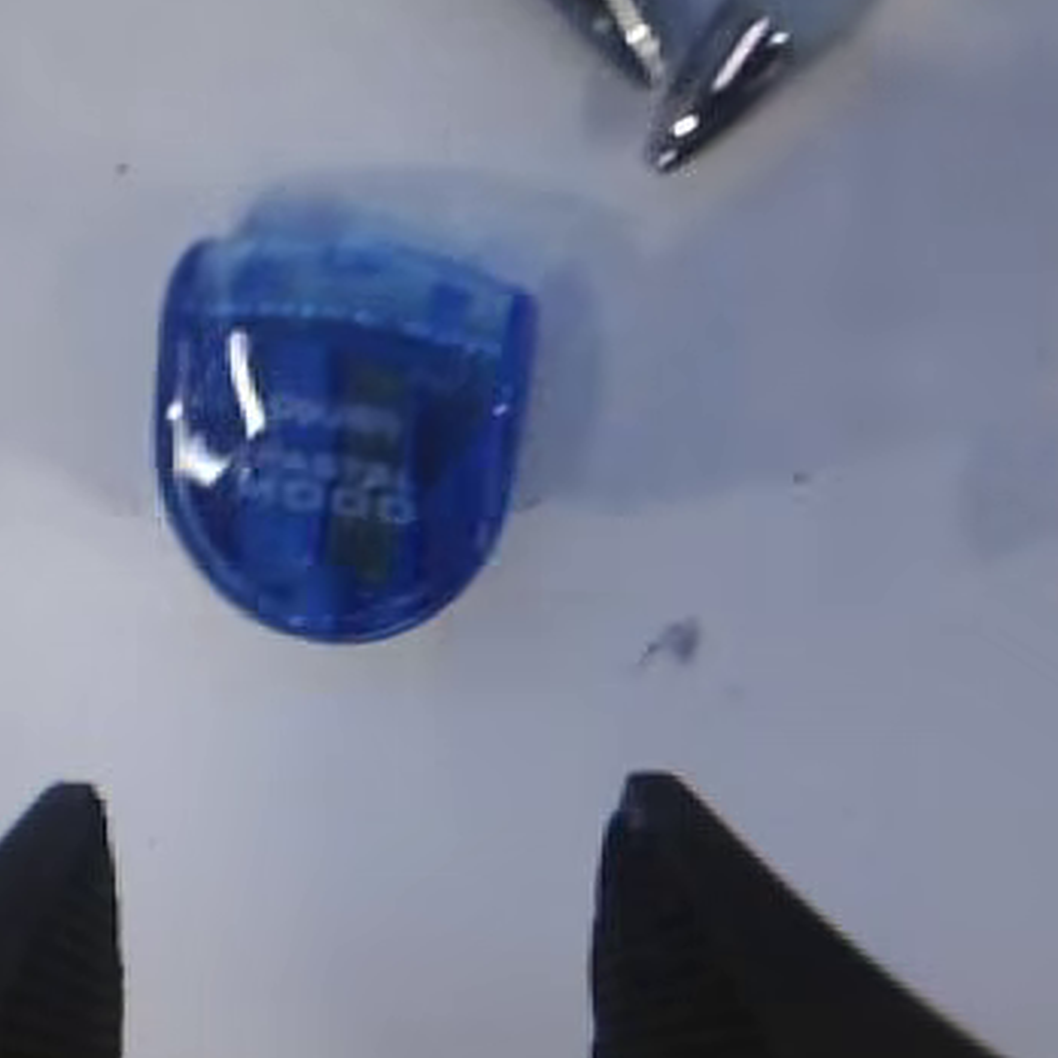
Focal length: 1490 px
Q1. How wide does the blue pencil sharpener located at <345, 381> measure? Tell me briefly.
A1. Maybe 36 mm.

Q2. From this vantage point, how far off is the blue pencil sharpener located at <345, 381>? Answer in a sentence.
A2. The depth is 142 mm.

